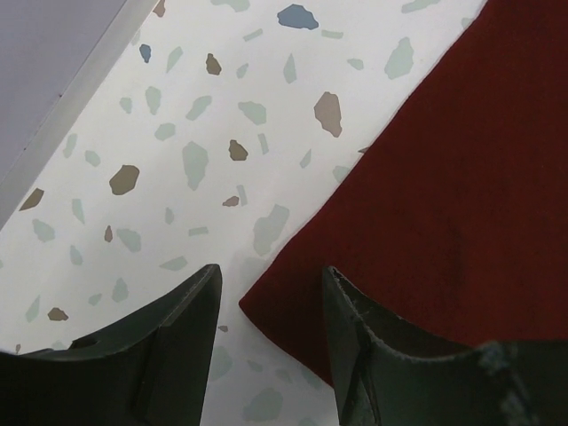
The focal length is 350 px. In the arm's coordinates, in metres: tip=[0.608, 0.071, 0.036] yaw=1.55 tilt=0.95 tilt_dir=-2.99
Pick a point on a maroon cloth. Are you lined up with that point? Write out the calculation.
Maroon cloth: at (446, 222)
Where the gripper would land if it went straight down: (280, 270)
Gap right in the picture ≈ 0.076 m
Gap up in the picture ≈ 0.023 m
Picture right, in the arm's axes = (cos(yaw), sin(yaw)) = (cos(1.55), sin(1.55)) = (0.021, 1.000)
Picture up, in the arm's axes = (-sin(yaw), cos(yaw)) = (-1.000, 0.021)
Move = gap right × picture right + gap up × picture up = 0.076 × (0.021, 1.000) + 0.023 × (-1.000, 0.021) = (-0.021, 0.076) m
New position = tip + move = (0.608, 0.071) + (-0.021, 0.076) = (0.587, 0.147) m
Distance to move = √((-0.021)² + 0.076²) = 0.079 m
Lined up (within 0.02 m)? 0.079 ≥ 0.02, so no
